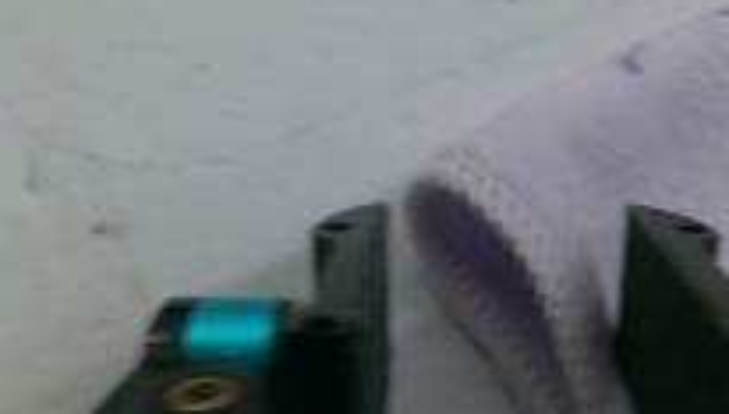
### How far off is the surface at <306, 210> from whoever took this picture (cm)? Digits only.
11.9

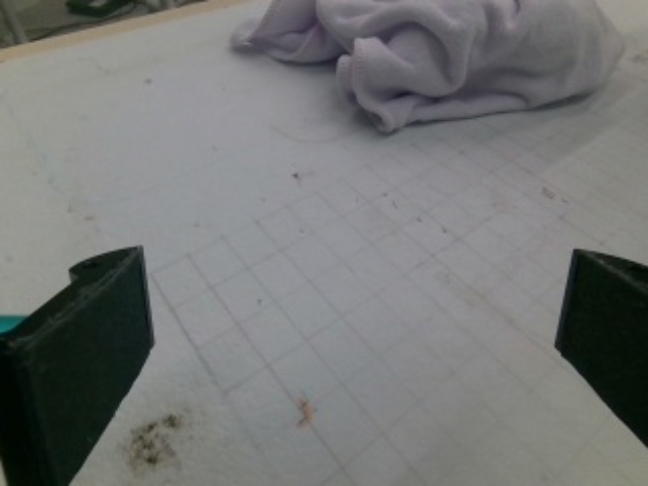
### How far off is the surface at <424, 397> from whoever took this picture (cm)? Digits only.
17.2

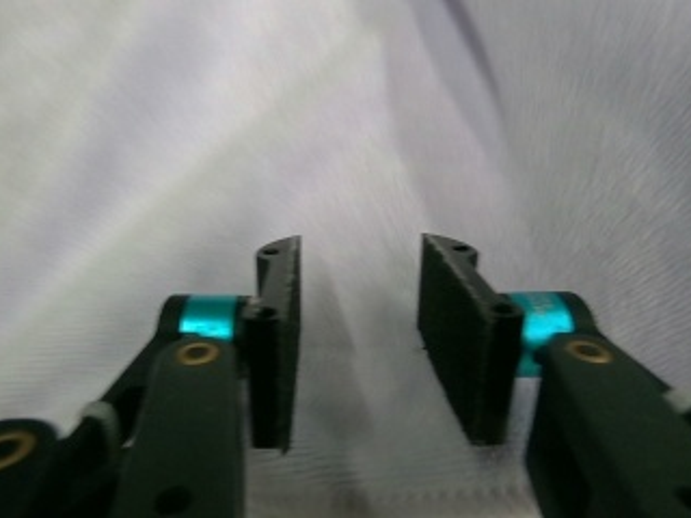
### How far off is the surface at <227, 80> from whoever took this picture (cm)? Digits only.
16.5

